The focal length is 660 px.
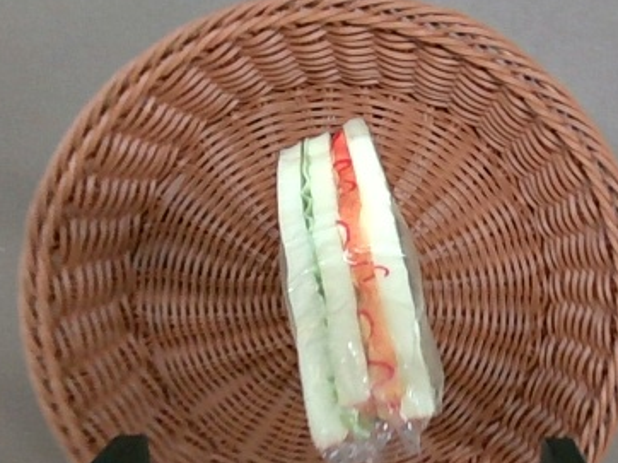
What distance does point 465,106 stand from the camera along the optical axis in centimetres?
32.2

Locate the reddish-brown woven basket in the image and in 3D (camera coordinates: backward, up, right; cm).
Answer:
(565, 176), at (-30.1, 2.6, 12.2)

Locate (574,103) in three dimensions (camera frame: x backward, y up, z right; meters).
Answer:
(-0.284, 0.058, 0.119)

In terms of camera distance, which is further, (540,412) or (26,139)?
(26,139)

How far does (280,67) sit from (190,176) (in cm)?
7.4

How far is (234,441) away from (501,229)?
184 millimetres

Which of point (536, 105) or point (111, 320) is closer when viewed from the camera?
point (536, 105)

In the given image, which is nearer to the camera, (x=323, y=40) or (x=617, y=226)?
(x=617, y=226)

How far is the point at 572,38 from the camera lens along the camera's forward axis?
33.5 centimetres

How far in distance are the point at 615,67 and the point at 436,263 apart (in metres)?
0.142

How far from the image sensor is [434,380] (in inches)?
9.98

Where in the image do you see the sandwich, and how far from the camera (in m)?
[355, 304], 0.255 m

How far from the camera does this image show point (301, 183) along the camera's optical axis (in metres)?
0.294

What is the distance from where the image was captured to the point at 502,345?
343 mm

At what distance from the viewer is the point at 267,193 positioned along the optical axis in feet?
1.137

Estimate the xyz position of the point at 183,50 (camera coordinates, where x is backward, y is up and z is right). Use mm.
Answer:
(-299, 79, -54)

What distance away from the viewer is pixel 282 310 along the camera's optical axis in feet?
1.150

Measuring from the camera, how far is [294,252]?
27.9 cm

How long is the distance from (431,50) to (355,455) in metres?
0.176
